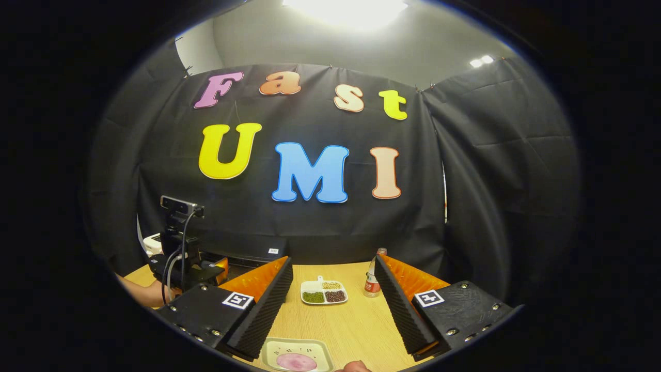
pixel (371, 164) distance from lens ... 75 cm
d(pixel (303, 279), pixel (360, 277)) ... 23 cm
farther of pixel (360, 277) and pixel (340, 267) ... pixel (340, 267)
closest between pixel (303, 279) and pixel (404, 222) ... pixel (303, 279)
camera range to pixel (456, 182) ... 72 cm
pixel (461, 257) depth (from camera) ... 62 cm
